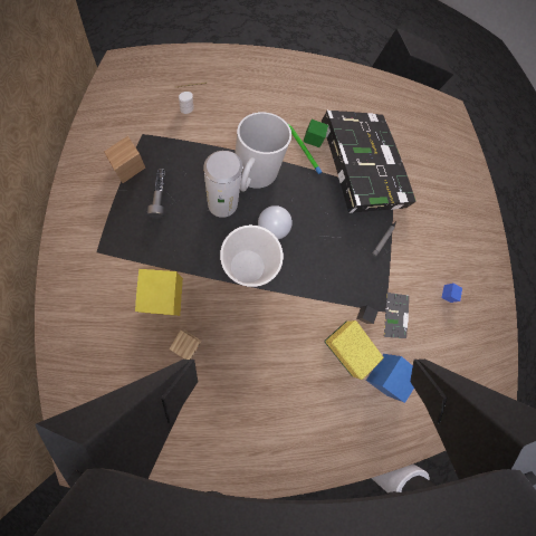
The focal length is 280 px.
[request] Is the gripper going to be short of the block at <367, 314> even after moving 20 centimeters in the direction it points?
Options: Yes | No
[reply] Yes
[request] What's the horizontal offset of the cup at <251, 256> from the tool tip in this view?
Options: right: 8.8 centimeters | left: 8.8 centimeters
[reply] left: 8.8 centimeters
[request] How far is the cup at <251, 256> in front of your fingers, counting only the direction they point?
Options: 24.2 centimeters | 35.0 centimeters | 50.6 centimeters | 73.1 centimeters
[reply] 35.0 centimeters
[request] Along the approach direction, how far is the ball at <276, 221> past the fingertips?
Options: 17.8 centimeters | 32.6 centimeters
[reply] 32.6 centimeters
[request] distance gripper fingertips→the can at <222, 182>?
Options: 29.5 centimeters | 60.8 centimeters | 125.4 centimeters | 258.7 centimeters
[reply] 29.5 centimeters
